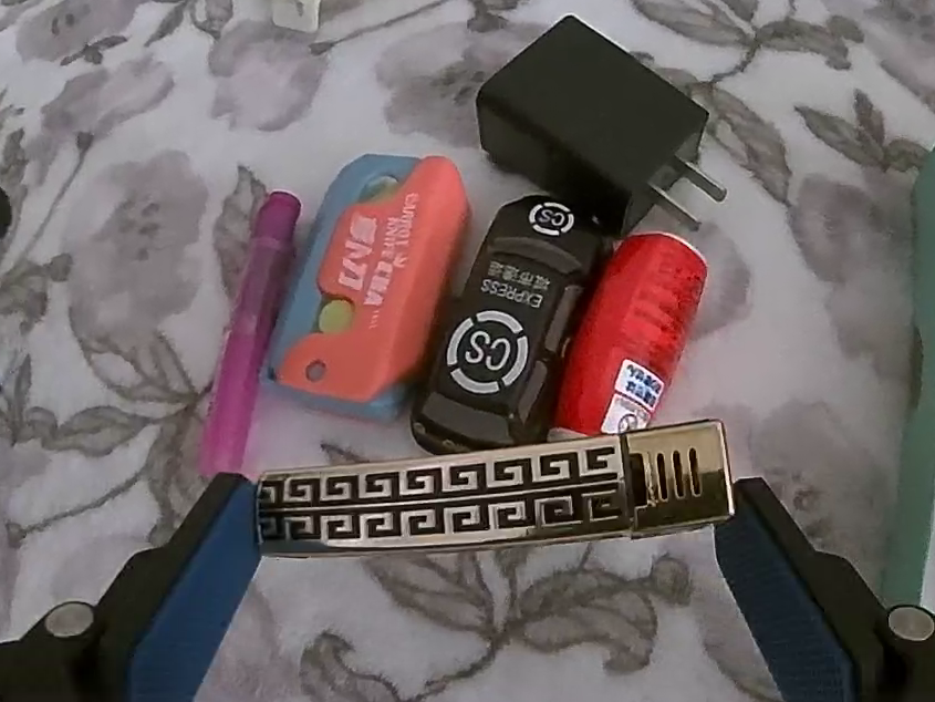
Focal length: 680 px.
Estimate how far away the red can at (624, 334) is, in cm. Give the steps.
Actual span ≈ 2.5 cm
Opposite edges: (583, 318), (680, 357)
Apparent span = √((680 − 583)² + (357 − 318)²) = 105 px
Distance = focal length × actual span ÷ apparent span = 680 × 2.5 ÷ 105 = 16.2 cm
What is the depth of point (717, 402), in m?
0.162
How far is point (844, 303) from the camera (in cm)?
16.8
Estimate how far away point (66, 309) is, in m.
0.198
